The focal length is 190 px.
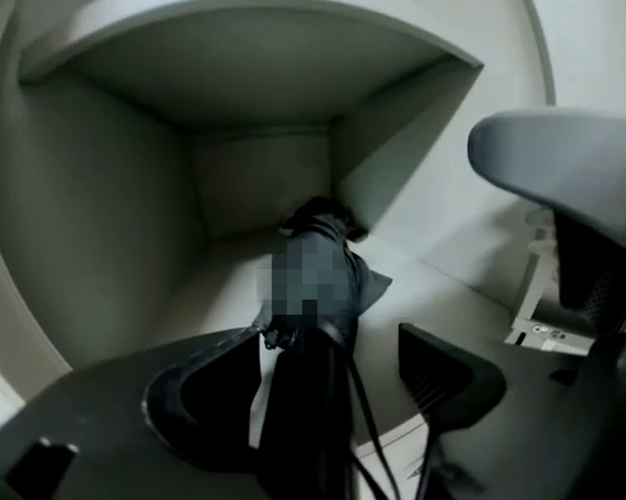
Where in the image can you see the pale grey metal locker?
[118,230]

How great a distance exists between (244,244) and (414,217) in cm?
28.7

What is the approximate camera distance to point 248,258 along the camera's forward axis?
295 millimetres

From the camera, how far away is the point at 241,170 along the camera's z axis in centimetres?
36.1

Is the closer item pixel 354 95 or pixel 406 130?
pixel 406 130

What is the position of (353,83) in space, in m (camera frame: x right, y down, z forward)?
(0.041, -0.183, 0.163)

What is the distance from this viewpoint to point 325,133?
1.230 ft

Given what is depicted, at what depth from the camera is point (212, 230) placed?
390 millimetres

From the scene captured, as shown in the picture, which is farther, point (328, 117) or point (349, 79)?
point (328, 117)

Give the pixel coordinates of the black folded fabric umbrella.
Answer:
(309, 432)

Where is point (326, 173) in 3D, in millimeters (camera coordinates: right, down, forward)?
(30, -175, 414)

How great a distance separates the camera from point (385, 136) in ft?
0.70

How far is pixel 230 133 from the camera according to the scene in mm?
323

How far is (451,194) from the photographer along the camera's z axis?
0.15 meters

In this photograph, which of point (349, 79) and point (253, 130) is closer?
point (349, 79)

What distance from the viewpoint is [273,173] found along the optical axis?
38.1cm

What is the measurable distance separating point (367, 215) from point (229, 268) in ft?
0.77

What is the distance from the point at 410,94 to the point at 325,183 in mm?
282

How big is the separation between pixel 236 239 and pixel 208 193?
0.11m
